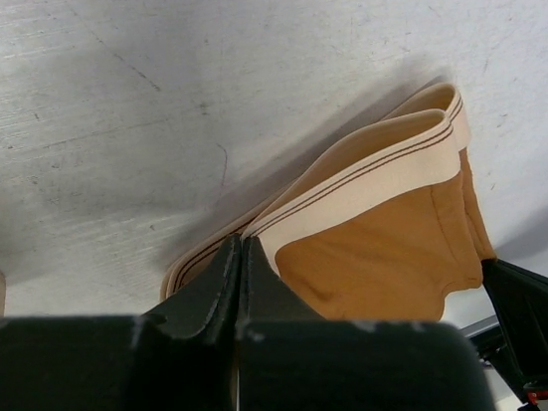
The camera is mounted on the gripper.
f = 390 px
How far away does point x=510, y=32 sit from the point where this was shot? That's 154 mm.
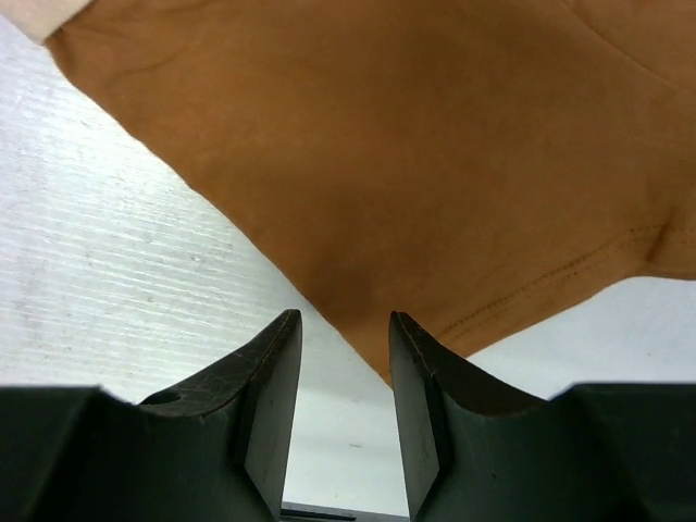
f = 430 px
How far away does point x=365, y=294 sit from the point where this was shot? That's 161 mm.
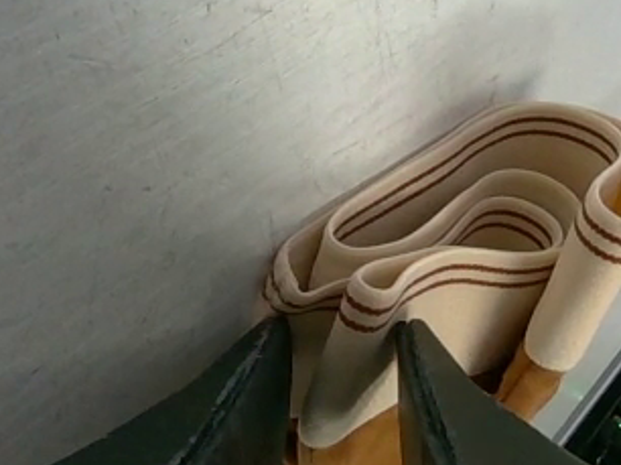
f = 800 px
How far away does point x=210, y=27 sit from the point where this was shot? That's 110 mm.
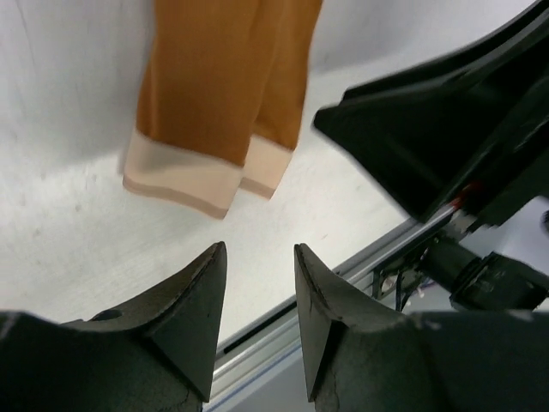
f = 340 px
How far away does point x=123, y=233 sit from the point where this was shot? That's 215 mm.
